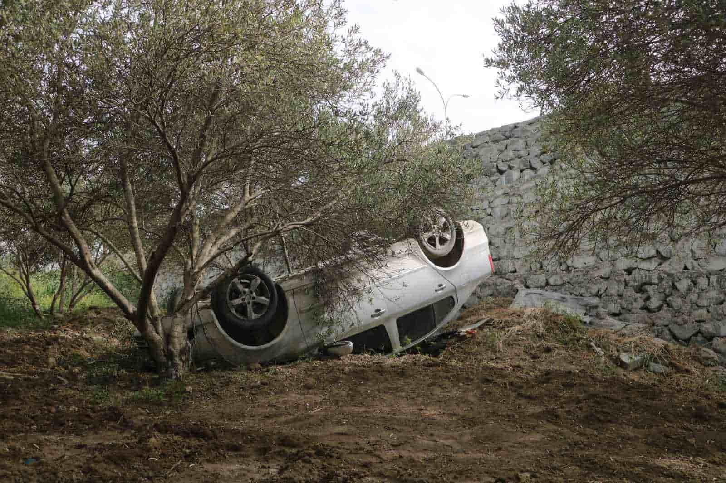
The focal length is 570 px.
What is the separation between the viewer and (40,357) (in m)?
8.30

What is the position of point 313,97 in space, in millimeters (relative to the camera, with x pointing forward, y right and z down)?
(7406, -637, -1864)

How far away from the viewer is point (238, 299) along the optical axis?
757 cm

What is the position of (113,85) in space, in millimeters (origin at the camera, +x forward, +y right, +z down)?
(5480, -2391, -1492)

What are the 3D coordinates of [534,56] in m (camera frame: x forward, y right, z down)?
(6.82, 2.04, -2.20)

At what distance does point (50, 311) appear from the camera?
12383 millimetres

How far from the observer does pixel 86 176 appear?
789 centimetres

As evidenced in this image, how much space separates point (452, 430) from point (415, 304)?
136 inches

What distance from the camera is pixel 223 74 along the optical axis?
588 cm

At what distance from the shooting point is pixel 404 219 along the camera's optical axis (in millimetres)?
8523

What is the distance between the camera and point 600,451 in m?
4.69

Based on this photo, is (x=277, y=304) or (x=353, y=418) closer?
(x=353, y=418)

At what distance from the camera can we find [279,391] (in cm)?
680

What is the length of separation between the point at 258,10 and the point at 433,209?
4.12m

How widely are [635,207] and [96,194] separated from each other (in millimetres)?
7066

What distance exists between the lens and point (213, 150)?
23.4ft

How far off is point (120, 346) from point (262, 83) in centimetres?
550

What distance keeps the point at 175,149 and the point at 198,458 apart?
10.1ft

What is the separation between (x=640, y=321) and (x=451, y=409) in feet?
21.1

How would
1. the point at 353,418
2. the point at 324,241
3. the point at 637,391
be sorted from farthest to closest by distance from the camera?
1. the point at 324,241
2. the point at 637,391
3. the point at 353,418

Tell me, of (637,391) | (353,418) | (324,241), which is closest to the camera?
(353,418)

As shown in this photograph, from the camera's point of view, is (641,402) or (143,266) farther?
(143,266)

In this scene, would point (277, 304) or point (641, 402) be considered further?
point (277, 304)
